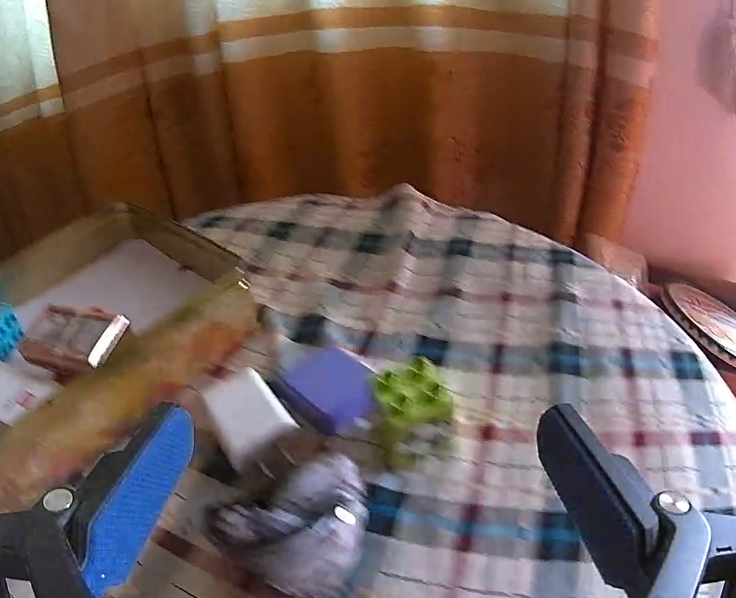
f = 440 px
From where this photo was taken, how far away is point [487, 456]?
20 centimeters
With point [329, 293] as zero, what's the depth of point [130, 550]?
-25 centimeters
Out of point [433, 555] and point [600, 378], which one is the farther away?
point [600, 378]
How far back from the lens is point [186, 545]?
17 centimeters
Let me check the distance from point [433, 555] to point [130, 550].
13 centimeters
